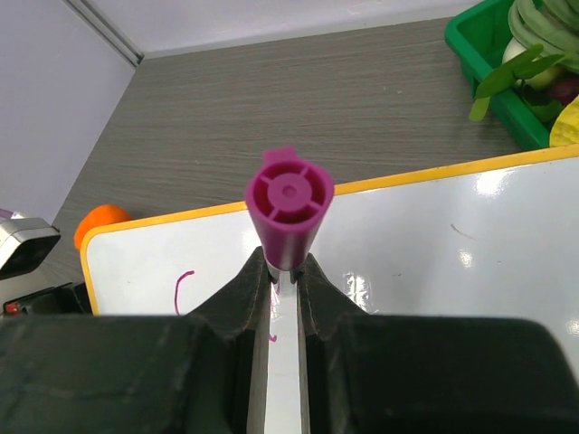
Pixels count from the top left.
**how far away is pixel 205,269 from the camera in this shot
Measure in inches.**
Its depth is about 9in.

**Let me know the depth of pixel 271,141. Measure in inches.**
The depth is 18in.

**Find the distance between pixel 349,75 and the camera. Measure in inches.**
Approximately 18in.

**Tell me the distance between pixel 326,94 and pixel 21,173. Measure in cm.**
Just about 54cm.

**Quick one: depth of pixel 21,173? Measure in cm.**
Maybe 61cm.

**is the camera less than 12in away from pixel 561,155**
Yes.

